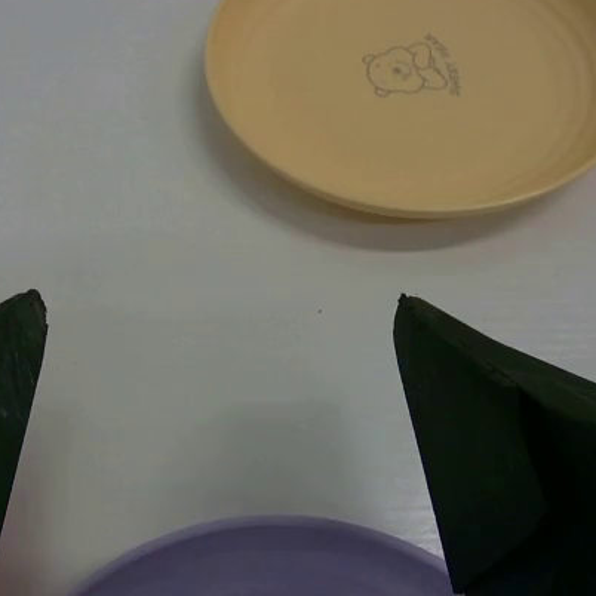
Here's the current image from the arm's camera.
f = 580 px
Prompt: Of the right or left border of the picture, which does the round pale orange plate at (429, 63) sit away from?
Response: left

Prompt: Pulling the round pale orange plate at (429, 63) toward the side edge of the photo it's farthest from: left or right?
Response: left

